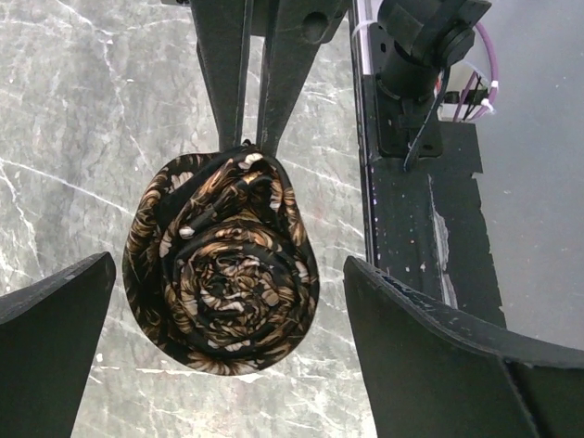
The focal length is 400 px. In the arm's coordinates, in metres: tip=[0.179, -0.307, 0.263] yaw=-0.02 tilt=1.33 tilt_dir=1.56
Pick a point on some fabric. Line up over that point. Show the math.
Fabric: at (221, 270)
Spot straight below the gripper: (227, 264)
Offset right in the picture ≈ -0.002 m
Offset up in the picture ≈ -0.004 m
Picture right, in the arm's axes = (cos(yaw), sin(yaw)) = (cos(-0.02), sin(-0.02)) = (1.000, -0.020)
Picture up, in the arm's axes = (-sin(yaw), cos(yaw)) = (0.020, 1.000)
Move = offset right × picture right + offset up × picture up = -0.002 × (1.000, -0.020) + (-0.004) × (0.020, 1.000) = (-0.002, -0.004) m
Goal = tip + move = (0.179, -0.307) + (-0.002, -0.004) = (0.177, -0.311) m
Distance to move = √((-0.002)² + (-0.004)²) = 0.004 m
Lined up before moving (within 0.02 m)? 0.004 < 0.02, so yes
